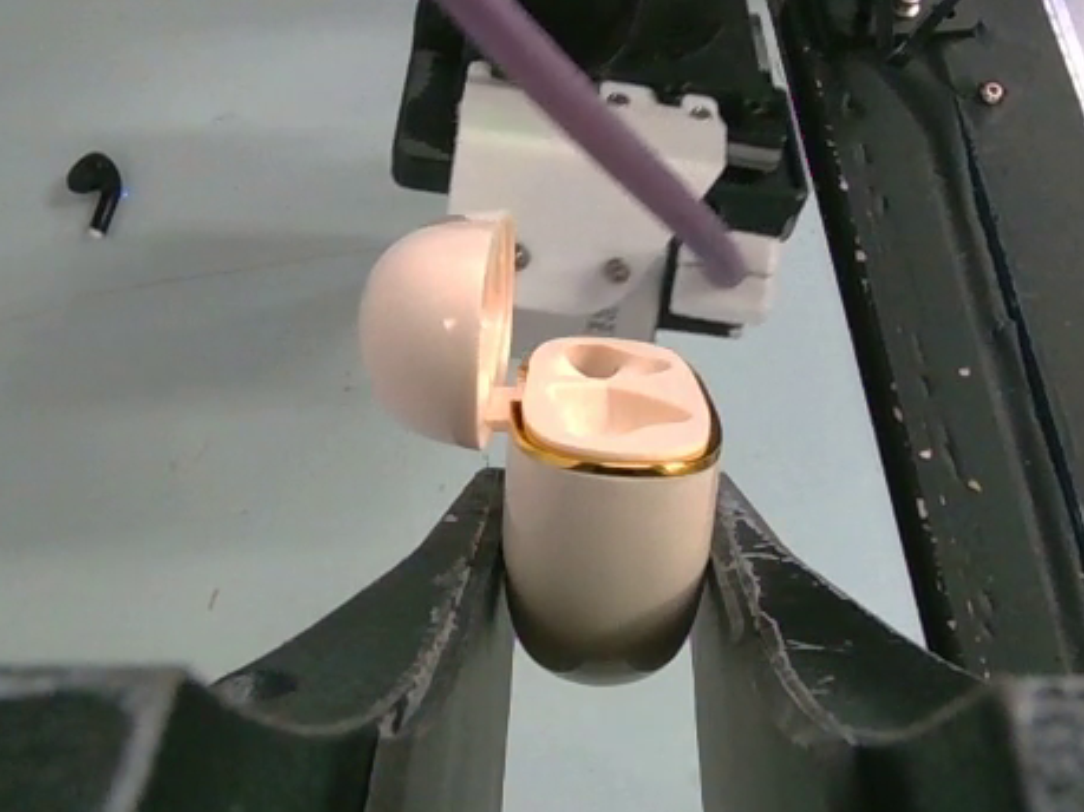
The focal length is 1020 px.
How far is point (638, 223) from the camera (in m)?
0.199
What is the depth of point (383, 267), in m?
0.101
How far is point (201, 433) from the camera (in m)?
0.356
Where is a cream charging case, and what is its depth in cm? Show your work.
Location: (605, 418)
Endpoints: (438, 225), (684, 633)
Span in pixels = sqrt((684 - 438)^2 + (633 - 225)^2) = 476 px
Actual span: about 4.9 cm
Distance = focal length * actual span / span in pixels = 1020 * 4.9 / 476 = 10.5 cm
